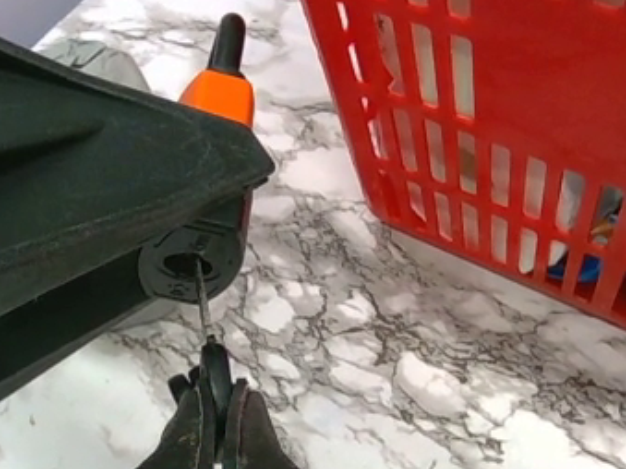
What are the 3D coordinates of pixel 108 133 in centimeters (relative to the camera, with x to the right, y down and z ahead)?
(-4.1, -2.0, 14.3)

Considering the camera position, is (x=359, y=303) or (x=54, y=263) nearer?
(x=54, y=263)

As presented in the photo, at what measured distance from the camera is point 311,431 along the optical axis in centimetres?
34.7

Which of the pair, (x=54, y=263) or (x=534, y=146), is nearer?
(x=54, y=263)

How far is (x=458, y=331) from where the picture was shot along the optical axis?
1.211 feet

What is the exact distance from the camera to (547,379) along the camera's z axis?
34.9cm

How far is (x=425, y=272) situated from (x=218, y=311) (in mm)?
113

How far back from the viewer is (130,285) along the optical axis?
18.4 centimetres

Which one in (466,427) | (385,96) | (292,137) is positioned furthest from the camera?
(292,137)

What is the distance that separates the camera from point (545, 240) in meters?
0.327

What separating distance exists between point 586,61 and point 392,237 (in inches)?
7.29

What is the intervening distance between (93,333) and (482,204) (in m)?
0.202

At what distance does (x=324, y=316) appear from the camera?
1.257 ft

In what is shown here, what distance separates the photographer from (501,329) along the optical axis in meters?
0.367

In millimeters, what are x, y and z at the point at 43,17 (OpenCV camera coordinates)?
(-213, -170, 576)

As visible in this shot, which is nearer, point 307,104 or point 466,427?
point 466,427

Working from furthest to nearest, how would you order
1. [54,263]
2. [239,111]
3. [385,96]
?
[385,96]
[239,111]
[54,263]

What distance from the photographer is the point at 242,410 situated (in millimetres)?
130

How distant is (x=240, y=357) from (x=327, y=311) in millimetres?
52

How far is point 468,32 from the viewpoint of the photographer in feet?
0.827

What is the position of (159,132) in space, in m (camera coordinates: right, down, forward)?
(-0.031, -0.021, 0.148)

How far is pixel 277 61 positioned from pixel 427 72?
9.25 inches

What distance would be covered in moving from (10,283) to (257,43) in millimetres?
421
